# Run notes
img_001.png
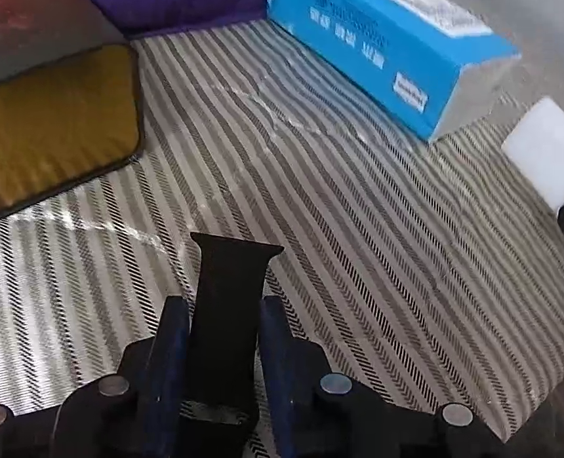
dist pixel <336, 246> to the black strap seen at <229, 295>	0.054 metres
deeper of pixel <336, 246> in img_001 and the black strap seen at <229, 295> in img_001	Pixel <336, 246> in img_001
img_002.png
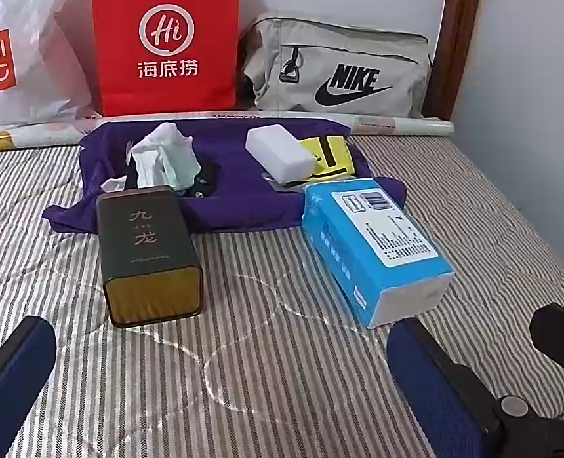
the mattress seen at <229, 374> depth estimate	0.304 metres
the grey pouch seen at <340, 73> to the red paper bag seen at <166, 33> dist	0.288 metres
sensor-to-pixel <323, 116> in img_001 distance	0.212 metres
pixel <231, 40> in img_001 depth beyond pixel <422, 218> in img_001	0.059 metres
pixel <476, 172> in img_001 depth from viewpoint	0.215 metres
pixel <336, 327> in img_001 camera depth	0.146 metres
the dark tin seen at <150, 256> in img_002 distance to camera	0.305 metres
